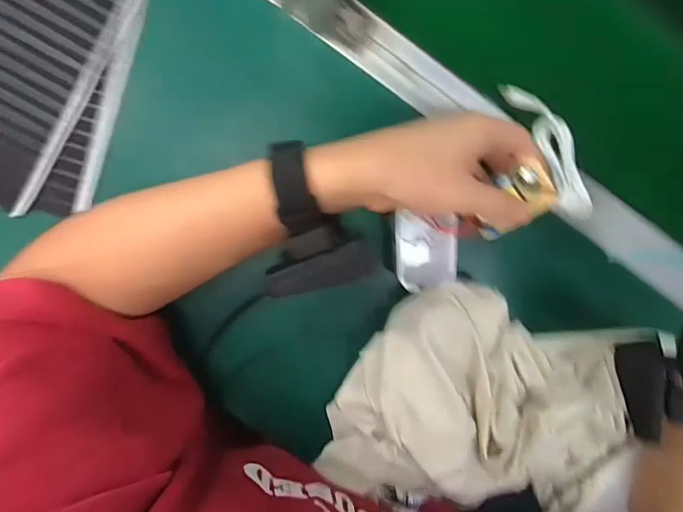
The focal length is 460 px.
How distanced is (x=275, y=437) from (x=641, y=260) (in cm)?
34.0

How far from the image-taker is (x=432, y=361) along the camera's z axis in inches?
13.24

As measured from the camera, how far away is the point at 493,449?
1.145 feet

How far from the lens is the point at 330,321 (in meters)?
0.385

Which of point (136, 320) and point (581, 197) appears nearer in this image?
point (136, 320)

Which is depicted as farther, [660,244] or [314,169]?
[660,244]

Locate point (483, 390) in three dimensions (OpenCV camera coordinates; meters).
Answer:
(0.108, 0.102, 0.347)

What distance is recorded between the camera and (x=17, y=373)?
0.755ft

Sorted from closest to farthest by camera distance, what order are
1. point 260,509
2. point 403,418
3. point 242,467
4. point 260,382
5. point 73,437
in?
1. point 73,437
2. point 260,509
3. point 242,467
4. point 403,418
5. point 260,382

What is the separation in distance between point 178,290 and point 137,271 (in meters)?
0.028

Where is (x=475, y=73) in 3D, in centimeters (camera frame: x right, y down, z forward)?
(13.8, -18.7, 46.1)

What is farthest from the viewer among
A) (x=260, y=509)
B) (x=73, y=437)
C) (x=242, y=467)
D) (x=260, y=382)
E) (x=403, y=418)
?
(x=260, y=382)

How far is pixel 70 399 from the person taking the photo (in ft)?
0.767

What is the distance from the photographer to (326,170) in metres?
0.271

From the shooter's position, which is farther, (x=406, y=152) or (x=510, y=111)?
(x=510, y=111)

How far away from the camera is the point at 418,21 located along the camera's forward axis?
45.4cm

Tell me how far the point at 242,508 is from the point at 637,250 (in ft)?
1.182

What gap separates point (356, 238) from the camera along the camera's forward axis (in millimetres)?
374

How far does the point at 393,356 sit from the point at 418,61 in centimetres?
23.4

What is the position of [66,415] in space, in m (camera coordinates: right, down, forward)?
(-0.132, 0.076, 0.228)

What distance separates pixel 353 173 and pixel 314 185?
0.025 meters

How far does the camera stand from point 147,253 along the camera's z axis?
11.38 inches

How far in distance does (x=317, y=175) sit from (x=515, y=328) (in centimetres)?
22.8
